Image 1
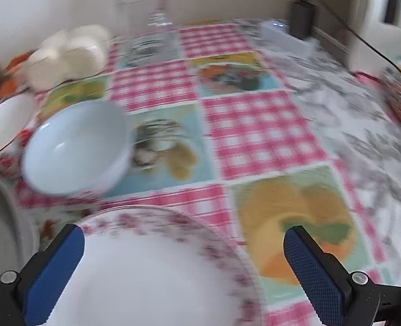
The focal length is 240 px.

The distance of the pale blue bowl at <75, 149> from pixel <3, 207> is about 3.8 in.
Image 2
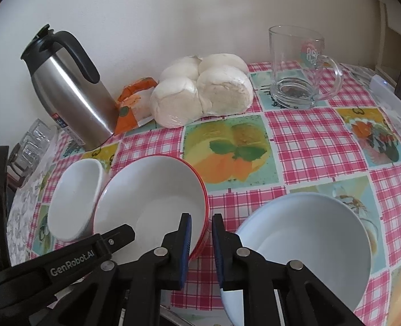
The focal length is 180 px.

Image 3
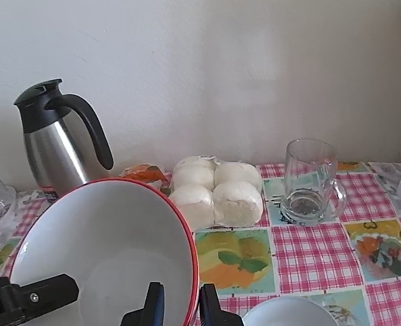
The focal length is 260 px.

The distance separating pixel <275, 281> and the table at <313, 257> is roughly 2.7 in.
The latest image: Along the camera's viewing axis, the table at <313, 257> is 12.9 in out.
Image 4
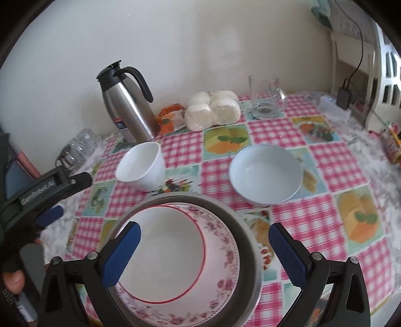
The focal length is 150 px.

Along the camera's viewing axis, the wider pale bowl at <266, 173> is 9.6 in out.
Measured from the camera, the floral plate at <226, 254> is 7.0 in away.
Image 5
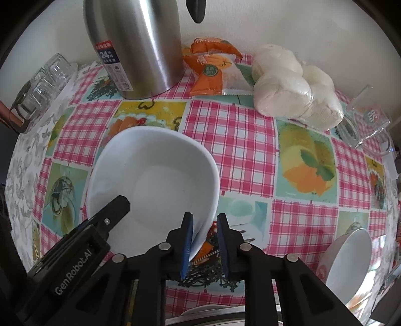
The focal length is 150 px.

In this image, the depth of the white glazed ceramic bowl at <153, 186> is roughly 6.2 in.
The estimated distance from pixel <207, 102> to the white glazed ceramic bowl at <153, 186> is 5.4 in.
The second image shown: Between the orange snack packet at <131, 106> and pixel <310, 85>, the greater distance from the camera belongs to the orange snack packet at <131, 106>.
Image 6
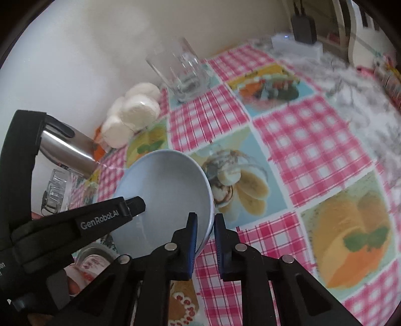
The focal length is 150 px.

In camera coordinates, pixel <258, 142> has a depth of 6.9 in.
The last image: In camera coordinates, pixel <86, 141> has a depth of 14.2 in.
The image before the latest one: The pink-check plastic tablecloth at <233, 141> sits 7.3 in from the camera.
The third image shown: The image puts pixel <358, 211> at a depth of 15.4 in.
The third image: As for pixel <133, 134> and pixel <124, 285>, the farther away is pixel <133, 134>.
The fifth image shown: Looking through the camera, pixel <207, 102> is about 8.0 in away.
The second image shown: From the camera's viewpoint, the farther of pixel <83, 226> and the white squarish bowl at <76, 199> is the white squarish bowl at <76, 199>.
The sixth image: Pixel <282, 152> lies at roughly 6.2 in from the camera.
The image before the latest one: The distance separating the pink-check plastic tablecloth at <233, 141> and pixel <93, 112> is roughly 9.6 in.
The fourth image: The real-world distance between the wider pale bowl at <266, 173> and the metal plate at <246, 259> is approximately 5.6 in.
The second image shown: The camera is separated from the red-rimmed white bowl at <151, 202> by 7.2 in.
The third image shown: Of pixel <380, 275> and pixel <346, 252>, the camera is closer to pixel <380, 275>.
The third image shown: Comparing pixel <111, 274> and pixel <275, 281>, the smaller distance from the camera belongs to pixel <111, 274>.
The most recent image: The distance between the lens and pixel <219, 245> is 3.2 in.
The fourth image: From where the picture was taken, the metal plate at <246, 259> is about 6.2 in away.
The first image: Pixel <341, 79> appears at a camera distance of 13.2 in.
